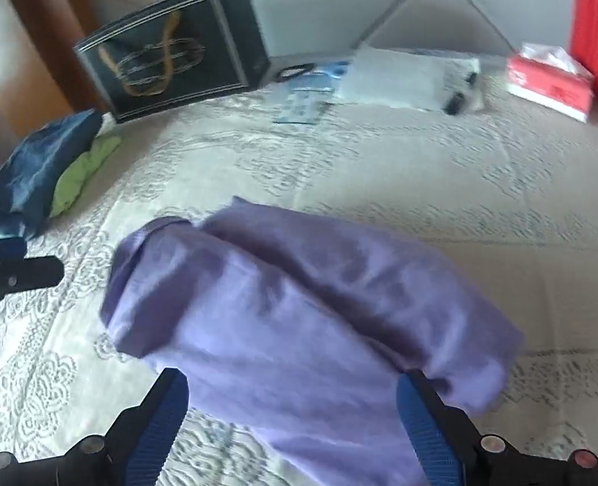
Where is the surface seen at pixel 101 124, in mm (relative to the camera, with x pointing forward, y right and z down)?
(495, -327, -207)

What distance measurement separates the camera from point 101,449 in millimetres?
64

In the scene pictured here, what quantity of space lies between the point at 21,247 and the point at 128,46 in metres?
0.386

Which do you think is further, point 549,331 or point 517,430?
point 549,331

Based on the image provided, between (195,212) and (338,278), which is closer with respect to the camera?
(338,278)

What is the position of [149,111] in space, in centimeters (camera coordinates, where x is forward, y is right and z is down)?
(52.8, -25.2, -23.0)

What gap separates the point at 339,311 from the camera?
7.49 inches

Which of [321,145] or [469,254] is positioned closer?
[469,254]

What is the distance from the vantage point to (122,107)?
522 mm

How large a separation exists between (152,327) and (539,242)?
12.02 inches

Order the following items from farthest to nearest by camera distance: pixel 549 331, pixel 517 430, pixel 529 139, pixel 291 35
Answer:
pixel 291 35 > pixel 529 139 > pixel 549 331 > pixel 517 430

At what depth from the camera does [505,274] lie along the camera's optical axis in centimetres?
23.5

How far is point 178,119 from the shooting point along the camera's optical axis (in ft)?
1.646

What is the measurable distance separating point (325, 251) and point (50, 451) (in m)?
0.302

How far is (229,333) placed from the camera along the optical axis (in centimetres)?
19.5

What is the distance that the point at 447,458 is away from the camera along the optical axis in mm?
70

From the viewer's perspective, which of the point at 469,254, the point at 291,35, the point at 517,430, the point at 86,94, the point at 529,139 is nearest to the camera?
the point at 517,430

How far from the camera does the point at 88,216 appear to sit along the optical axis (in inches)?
15.97

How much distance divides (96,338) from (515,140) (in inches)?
18.85

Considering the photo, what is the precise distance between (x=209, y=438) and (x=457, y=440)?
189mm

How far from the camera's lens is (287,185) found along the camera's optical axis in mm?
344

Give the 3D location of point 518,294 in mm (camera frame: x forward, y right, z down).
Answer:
(222, 164, 35)

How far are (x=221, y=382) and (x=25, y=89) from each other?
0.929m
